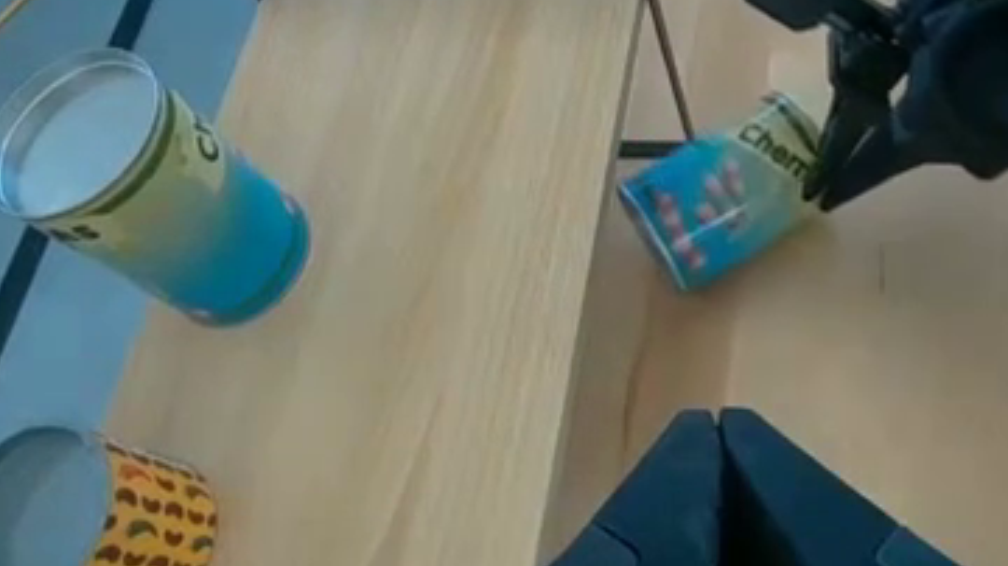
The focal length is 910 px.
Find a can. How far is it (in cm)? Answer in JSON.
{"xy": [116, 169], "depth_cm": 29.7}
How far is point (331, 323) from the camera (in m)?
0.368
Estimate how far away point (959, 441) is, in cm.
43.9
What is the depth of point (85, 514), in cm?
29.3
